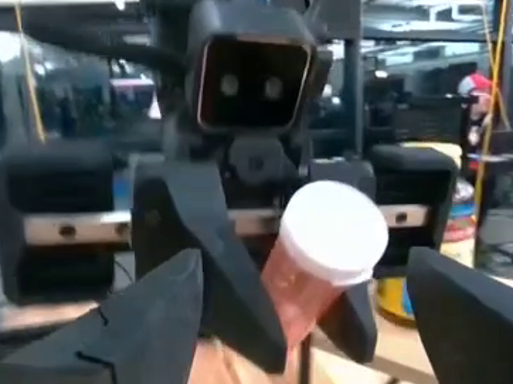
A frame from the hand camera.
Planning a pinch grasp: is the orange vial at <333, 230> narrower than the 1 centimetre finger gap?
A: No B: Yes

A: No

Quick question, how long is the orange vial at <333, 230>?
A: 12.2 centimetres B: 8.2 centimetres C: 5.5 centimetres D: 3.7 centimetres

D: 3.7 centimetres

